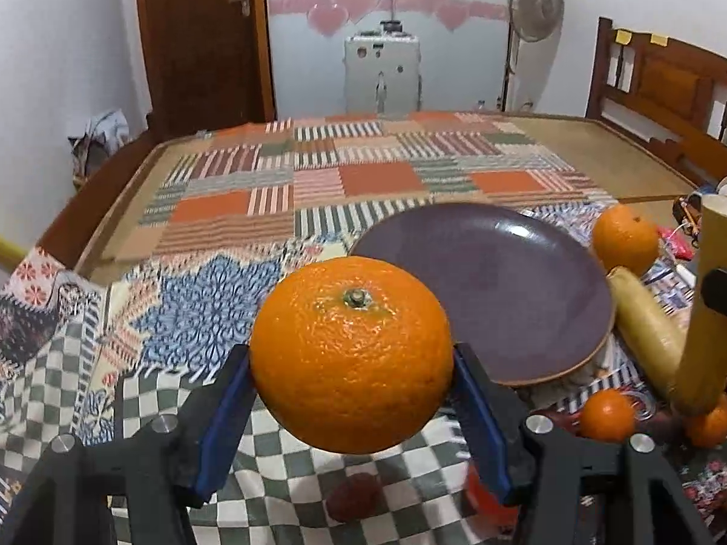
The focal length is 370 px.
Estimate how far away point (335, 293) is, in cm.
10.3
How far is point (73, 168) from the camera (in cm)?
141.3
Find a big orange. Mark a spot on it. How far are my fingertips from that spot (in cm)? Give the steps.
Where the fingertips would meet: pixel (353, 352), depth ~ 13.1 cm
Big orange: pixel (351, 350), depth ~ 9.1 cm
Ahead = object depth - fingertip depth = 9.1 - 13.1 = -4.0 cm
Right of the fingertips ~ 0.0 cm
Down from the fingertips ~ -1.1 cm
Straight-line distance = sqrt(ahead**2 + right**2 + down**2) = sqrt((-4.0)**2 + 0.0**2 + (-1.1)**2) = 4.1 cm
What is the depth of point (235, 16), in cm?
208.0
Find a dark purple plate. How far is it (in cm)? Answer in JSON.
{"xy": [522, 292], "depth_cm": 25.2}
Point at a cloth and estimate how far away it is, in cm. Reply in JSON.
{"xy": [65, 355], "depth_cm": 22.1}
